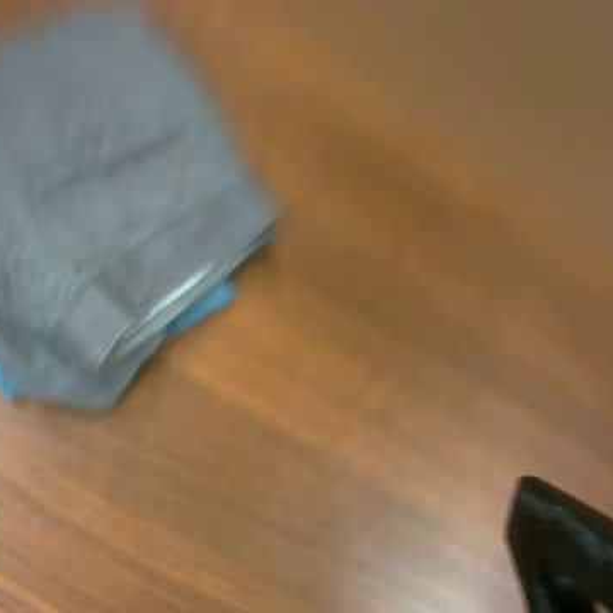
approach-axis distance from fingertips to the grey cloth @ 46,164 (inches):
12.1
left or right from the fingertips to the grey cloth @ 46,164:
left
